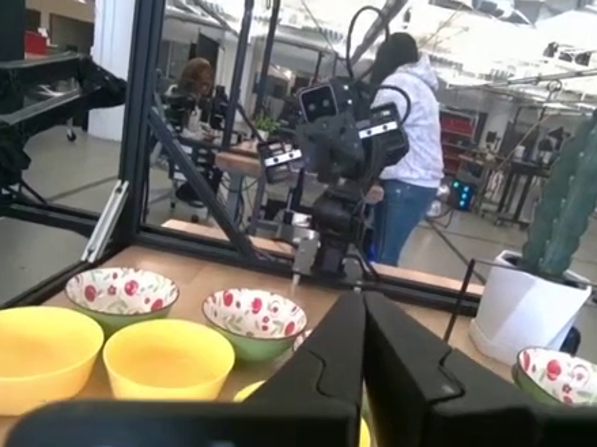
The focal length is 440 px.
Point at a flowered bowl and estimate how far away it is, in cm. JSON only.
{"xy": [555, 375], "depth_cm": 42.8}
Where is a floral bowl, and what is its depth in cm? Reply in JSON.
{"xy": [125, 296], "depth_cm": 54.1}
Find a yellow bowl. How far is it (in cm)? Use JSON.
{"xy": [169, 358], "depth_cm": 47.1}
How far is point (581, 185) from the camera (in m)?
0.552
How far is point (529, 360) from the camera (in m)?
0.423
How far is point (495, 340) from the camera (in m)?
0.634
